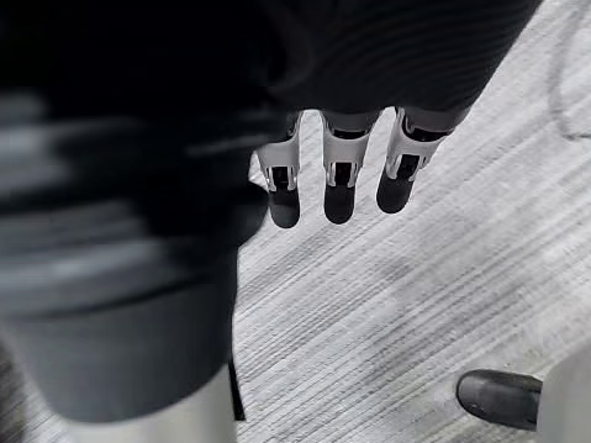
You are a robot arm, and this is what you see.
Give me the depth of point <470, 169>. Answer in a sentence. Measured from the camera, point <470, 169> is 54.4cm away.
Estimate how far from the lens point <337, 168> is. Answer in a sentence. The camera's distance to point <337, 168> comes out to 15.2cm.
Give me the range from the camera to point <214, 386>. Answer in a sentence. The range from the camera to point <214, 386> is 6.2cm.
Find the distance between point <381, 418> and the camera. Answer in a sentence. The camera is separated from point <381, 418> by 51.4cm.
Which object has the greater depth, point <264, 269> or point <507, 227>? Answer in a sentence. Between point <264, 269> and point <507, 227>, the object deeper in the scene is point <264, 269>.
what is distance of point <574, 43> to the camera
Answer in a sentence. Point <574, 43> is at a depth of 53.0cm.
